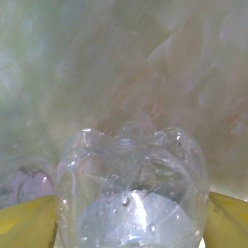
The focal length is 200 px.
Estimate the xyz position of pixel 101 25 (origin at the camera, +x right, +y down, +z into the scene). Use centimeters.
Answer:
(-1.2, -5.1, 10.4)

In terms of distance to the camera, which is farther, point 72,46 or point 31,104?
point 31,104

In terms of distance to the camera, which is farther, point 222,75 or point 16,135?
point 16,135

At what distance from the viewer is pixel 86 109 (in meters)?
0.121

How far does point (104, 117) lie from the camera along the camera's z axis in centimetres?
11.7

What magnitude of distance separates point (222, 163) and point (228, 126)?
0.060 feet

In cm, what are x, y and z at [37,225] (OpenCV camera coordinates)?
(-3.1, 3.7, 7.2)

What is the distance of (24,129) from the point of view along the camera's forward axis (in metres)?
0.147

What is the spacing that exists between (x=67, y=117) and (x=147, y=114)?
2.10 inches

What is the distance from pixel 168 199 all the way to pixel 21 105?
117mm

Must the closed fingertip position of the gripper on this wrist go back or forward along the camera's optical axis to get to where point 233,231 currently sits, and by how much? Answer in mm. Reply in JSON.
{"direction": "back", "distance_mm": 30}

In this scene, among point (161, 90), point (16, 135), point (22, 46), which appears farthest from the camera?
point (16, 135)

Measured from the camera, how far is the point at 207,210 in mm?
82

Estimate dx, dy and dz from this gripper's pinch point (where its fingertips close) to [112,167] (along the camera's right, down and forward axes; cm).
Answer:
(-0.7, -1.7, 0.1)

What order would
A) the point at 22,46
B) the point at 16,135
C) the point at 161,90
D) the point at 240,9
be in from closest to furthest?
the point at 240,9
the point at 161,90
the point at 22,46
the point at 16,135

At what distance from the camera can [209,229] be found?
8.0 centimetres

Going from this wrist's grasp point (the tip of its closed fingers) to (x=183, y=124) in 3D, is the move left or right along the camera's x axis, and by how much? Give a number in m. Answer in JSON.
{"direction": "right", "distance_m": 0.028}

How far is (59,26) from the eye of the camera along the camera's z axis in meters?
0.114

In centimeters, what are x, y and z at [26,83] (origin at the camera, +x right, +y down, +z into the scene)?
(-6.6, -2.7, 13.5)

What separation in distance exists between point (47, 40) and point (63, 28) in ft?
0.046

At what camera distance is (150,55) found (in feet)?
0.321

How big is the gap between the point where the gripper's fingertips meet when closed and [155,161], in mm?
23

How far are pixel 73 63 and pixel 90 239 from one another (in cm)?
9.1

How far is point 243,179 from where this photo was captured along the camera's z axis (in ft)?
0.312

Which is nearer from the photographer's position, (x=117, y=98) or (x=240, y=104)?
(x=240, y=104)

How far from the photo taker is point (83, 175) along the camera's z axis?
0.306 ft

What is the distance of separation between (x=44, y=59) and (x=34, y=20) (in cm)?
2.3
